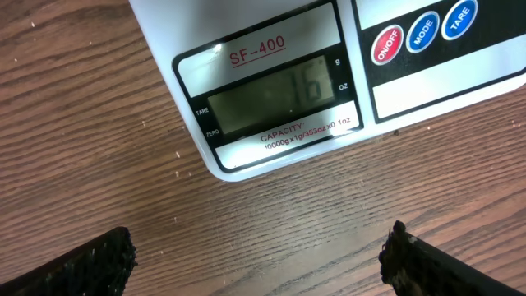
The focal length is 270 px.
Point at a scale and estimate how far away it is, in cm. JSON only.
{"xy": [271, 90], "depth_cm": 11.2}
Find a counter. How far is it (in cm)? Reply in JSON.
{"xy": [83, 123], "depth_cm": 13.5}
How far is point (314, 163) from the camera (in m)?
0.14
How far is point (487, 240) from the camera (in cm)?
15.3
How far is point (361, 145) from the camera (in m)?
0.14
